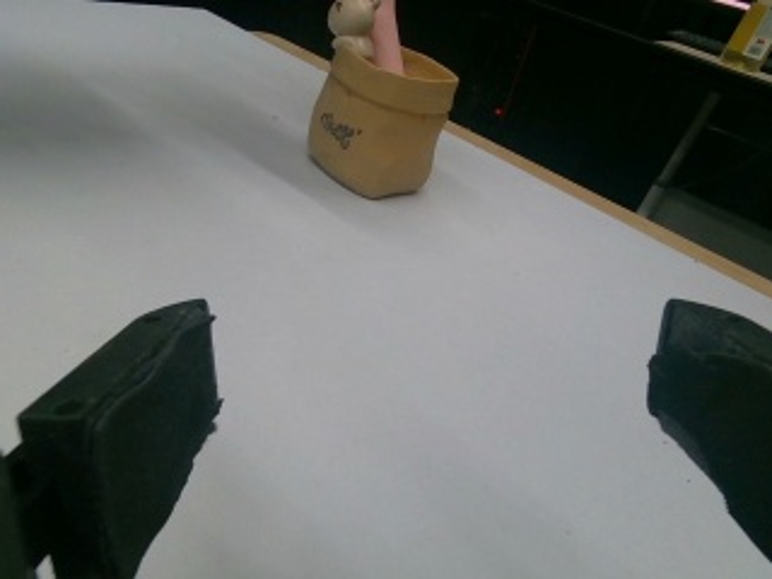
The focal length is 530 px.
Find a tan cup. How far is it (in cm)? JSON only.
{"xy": [382, 109], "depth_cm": 29.5}
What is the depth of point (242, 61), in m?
0.498
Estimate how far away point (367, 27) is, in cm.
30.1
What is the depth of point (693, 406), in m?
0.084
